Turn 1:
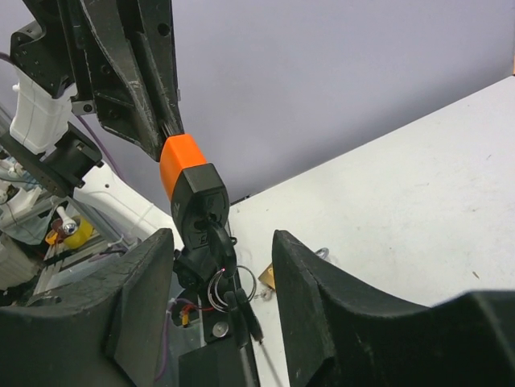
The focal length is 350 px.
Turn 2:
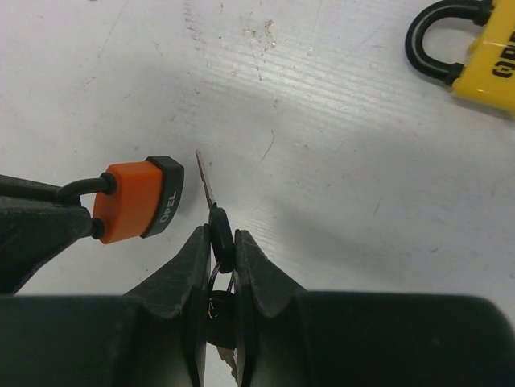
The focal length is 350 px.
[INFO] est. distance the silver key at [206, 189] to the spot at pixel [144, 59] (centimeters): 9.3
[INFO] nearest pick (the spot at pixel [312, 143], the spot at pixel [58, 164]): spot at pixel [312, 143]
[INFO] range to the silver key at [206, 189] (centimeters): 21.4
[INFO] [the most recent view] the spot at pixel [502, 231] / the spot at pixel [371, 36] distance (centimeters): 11.7
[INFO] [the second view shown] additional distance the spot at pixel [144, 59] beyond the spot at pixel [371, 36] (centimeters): 3.5
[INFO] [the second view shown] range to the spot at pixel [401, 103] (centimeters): 18.4
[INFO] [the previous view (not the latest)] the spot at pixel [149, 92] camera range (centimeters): 19.9
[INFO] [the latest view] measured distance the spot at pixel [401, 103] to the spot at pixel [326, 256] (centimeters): 9.2
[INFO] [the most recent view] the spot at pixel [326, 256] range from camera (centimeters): 20.7
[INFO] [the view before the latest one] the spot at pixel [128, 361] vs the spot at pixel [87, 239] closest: spot at pixel [128, 361]
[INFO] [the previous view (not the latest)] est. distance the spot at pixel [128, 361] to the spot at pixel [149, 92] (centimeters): 16.0
